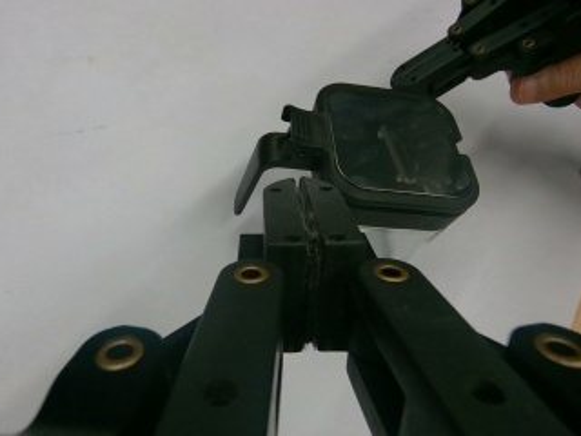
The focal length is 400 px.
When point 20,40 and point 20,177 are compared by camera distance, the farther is point 20,40.
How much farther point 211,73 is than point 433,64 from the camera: 9 cm.
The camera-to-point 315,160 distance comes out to 18 cm.
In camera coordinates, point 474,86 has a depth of 39 cm.
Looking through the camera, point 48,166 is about 24 cm away.
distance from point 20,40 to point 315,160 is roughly 26 cm
